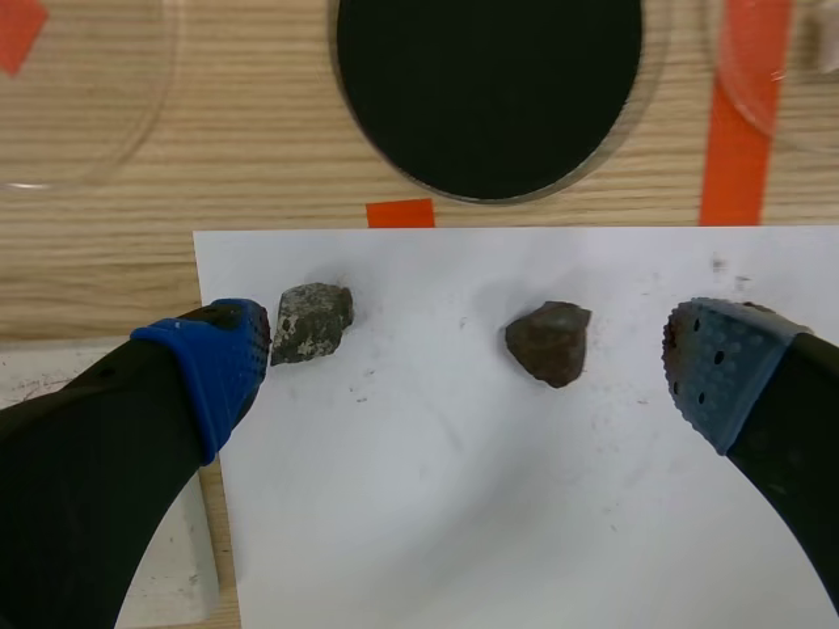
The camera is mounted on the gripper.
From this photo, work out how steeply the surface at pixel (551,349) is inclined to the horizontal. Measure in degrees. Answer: 38
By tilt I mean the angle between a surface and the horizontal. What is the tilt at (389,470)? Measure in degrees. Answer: 0
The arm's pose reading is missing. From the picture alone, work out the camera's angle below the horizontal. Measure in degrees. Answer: 76
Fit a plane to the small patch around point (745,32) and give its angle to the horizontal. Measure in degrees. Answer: 0
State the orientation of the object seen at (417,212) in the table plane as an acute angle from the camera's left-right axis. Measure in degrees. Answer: 0
